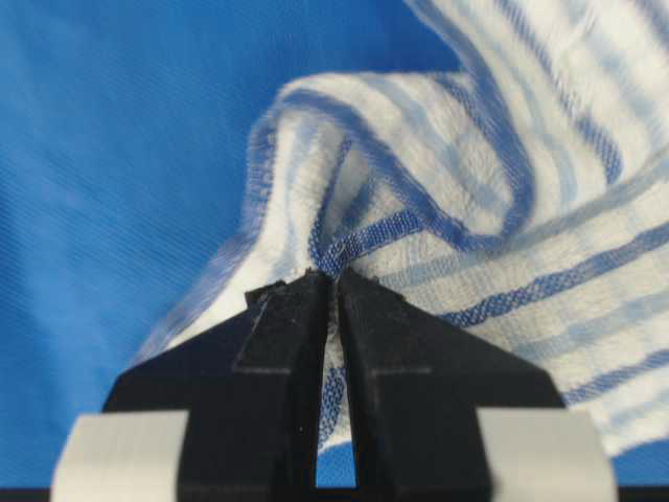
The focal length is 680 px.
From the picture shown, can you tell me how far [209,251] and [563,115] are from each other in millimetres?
103

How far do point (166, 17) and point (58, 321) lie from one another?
9.2cm

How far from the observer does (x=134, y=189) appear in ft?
0.637

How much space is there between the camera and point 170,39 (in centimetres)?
19.0

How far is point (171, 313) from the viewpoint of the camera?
192 millimetres

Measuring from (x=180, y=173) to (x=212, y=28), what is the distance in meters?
0.041

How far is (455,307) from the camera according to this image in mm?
177

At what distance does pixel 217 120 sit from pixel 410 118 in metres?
0.055

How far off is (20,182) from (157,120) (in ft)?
0.143

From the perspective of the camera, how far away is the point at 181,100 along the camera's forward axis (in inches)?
7.54

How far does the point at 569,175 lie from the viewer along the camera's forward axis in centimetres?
17.8

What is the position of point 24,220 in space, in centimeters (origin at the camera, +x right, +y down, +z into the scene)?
(-8.8, -1.2, 19.6)

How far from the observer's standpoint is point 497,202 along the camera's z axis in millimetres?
177

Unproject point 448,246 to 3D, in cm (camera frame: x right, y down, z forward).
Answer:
(3.1, -0.4, 17.7)

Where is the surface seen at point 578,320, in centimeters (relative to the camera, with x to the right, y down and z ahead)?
(6.5, 1.6, 17.8)

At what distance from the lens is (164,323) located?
19.3cm

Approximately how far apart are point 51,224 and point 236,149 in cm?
5.8

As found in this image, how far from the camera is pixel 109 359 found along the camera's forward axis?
0.640 feet
